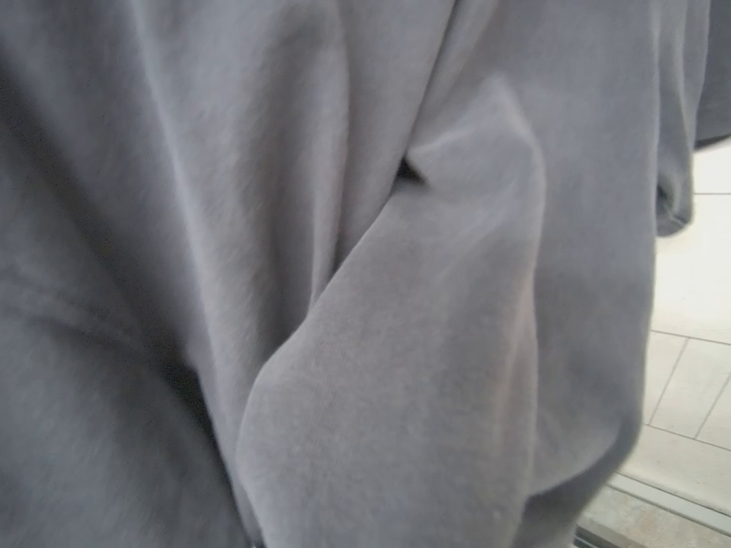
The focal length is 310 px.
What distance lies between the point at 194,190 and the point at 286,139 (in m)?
0.022

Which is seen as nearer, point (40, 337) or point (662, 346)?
point (40, 337)

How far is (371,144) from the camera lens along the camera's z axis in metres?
0.074

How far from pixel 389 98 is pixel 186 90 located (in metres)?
0.043

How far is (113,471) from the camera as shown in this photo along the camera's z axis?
59 mm

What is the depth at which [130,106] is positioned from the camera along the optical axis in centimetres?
6.1

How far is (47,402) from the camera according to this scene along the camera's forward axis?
54 millimetres

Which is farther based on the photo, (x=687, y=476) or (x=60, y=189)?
(x=687, y=476)

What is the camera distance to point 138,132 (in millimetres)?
62

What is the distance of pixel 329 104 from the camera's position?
2.66 inches

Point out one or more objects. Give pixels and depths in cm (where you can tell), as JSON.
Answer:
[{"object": "thin metal rail", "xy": [684, 515], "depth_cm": 35.6}, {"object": "soft grey t-shirt", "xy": [138, 236]}, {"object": "darker sleeve", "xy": [728, 71]}]

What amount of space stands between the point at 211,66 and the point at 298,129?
1.9 centimetres

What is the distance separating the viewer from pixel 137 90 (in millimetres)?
61

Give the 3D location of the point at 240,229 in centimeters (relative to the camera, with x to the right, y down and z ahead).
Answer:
(-2.6, -0.8, 6.3)

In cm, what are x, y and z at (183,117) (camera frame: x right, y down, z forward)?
(-3.6, -2.9, 6.1)

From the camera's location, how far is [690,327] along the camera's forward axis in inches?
11.70

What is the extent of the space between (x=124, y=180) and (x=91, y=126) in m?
0.010
